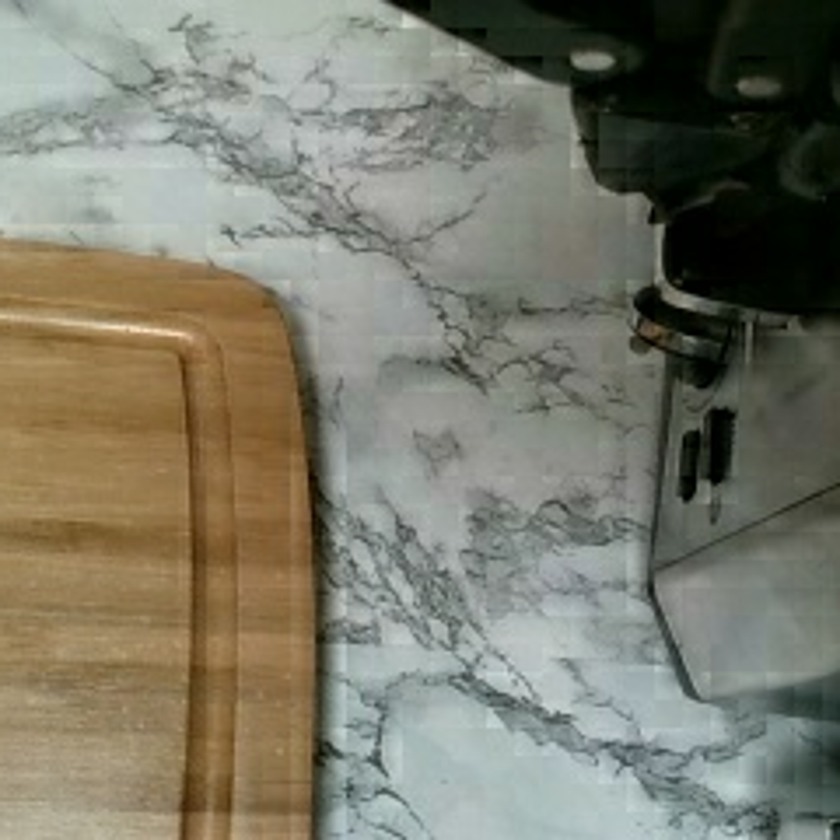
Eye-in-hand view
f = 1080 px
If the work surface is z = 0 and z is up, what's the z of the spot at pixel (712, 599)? About 2.1 inches.
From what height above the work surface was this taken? About 10.4 inches.
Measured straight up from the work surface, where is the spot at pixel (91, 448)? About 0.7 inches.
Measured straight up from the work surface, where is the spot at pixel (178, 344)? About 0.7 inches.
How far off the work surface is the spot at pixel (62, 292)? About 0.7 inches.
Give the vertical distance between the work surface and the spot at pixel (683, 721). About 0.0 inches.
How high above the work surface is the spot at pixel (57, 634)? About 0.8 inches.
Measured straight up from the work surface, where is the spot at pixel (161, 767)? About 0.7 inches.
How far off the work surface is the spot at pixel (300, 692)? About 0.7 inches.
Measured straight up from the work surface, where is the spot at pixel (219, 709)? About 0.7 inches.
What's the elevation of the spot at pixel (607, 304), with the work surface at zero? About 0.0 inches.
